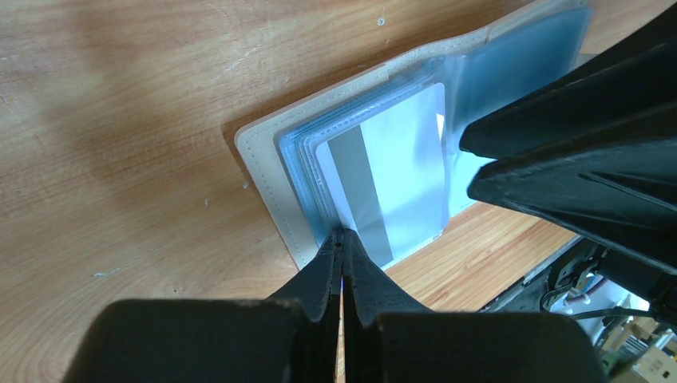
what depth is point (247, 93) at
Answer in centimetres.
The camera is 10.9 centimetres from point (247, 93).
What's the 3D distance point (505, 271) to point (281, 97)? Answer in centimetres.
About 26.2 centimetres.
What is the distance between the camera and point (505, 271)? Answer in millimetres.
Estimated at 298 millimetres.
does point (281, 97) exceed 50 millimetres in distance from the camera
yes
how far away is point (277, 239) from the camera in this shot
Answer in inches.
It's about 5.6 inches away.
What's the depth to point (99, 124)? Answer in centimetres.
Estimated at 9.2 centimetres.
